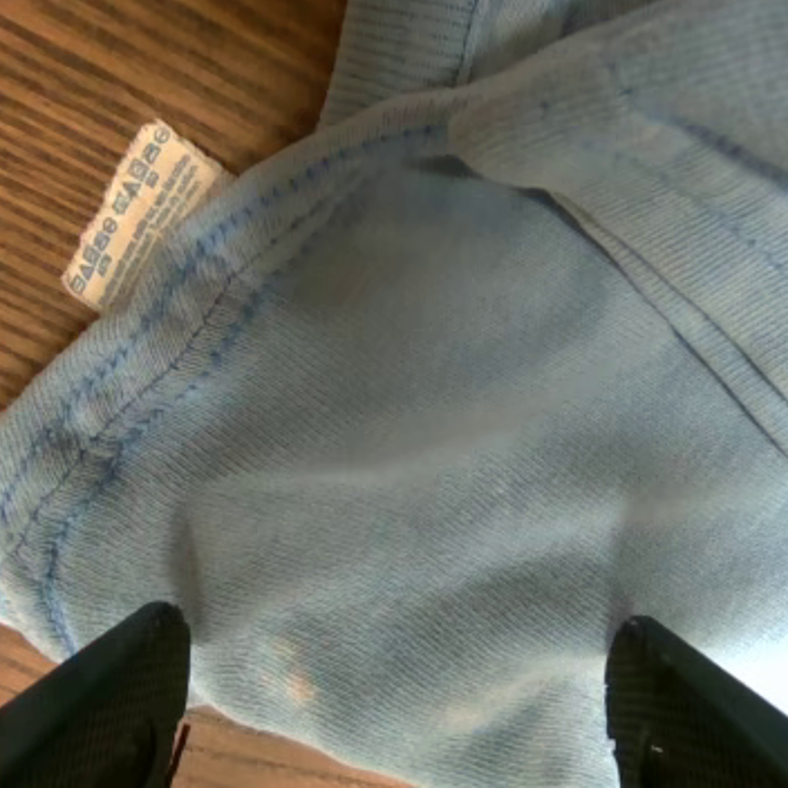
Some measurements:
the blue cloth at (627, 341) left-right offset relative to the gripper	3.0 cm to the right.
remaining stroke from the gripper tips to the blue cloth at (627, 341)	1.6 cm.
